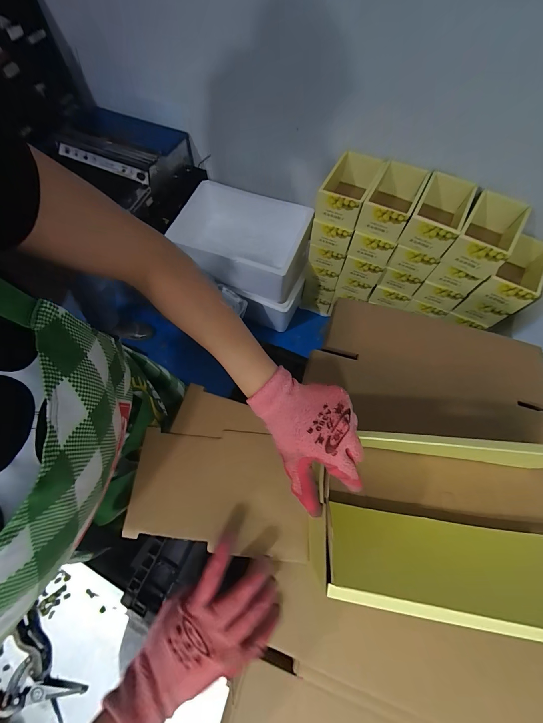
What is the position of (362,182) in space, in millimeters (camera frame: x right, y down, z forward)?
(318, -644, 1040)

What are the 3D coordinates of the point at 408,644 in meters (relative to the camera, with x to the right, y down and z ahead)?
(0.139, 0.291, 0.326)

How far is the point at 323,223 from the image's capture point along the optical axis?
991mm

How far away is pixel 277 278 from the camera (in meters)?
1.115

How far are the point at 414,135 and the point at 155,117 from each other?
1008 mm

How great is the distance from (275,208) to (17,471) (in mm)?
1447

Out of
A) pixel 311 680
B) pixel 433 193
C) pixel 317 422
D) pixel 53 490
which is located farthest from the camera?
pixel 433 193

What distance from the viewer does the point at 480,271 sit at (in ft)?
2.956

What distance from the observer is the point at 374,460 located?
37.8 cm

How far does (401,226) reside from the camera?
0.888 metres

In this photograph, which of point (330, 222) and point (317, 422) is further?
point (330, 222)

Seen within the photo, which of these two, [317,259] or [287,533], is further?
[317,259]

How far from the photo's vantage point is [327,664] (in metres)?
0.314

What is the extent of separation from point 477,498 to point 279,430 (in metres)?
0.272

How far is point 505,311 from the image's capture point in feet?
3.360

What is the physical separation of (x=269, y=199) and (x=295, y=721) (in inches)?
59.23

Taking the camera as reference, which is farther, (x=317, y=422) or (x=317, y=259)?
(x=317, y=259)

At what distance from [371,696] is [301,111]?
1.291m

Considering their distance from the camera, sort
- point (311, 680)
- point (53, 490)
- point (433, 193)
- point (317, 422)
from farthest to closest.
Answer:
point (433, 193) → point (311, 680) → point (317, 422) → point (53, 490)

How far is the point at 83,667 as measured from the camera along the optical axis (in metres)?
0.388

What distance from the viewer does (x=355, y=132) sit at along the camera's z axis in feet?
3.326

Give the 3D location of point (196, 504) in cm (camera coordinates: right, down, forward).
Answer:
(-9.5, 17.5, 36.3)

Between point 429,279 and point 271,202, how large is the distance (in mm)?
776
